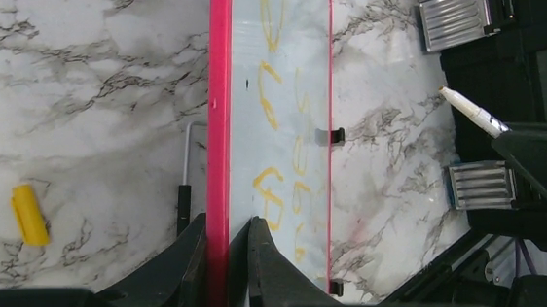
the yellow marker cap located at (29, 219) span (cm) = 4.1
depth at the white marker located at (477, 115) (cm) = 25.5
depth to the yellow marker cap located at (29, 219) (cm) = 24.8
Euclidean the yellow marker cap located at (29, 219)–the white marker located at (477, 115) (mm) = 306
